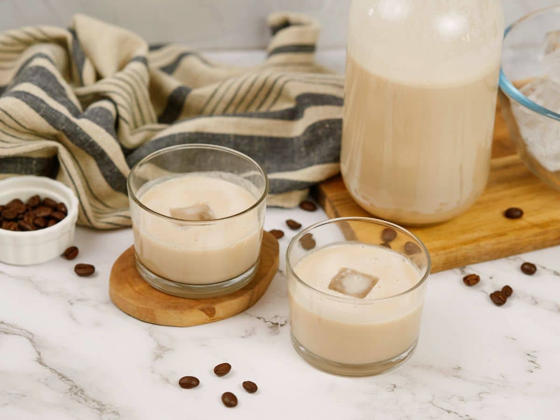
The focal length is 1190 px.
| range offset the point at column 47, row 212 behind the glass rim at column 353, row 299 | 4.9in |
| range offset the point at column 185, row 28 behind the round wooden coaster at column 182, row 307 | 10.2in |
| the creamy beige drink at column 417, row 144 z-depth | 28.4in |
| the point at column 128, row 334 z distance from camera | 27.4in |
| the point at column 69, row 197 depth from viewpoint | 30.4in |
| spatial distance the creamy beige drink at column 417, row 144 to the glass rim at column 353, row 299 | 5.2in |
